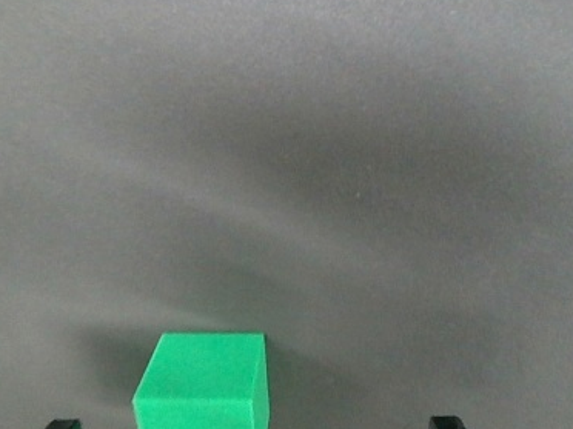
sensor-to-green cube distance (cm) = 17.1
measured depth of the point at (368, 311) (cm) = 19.0
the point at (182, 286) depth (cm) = 19.2
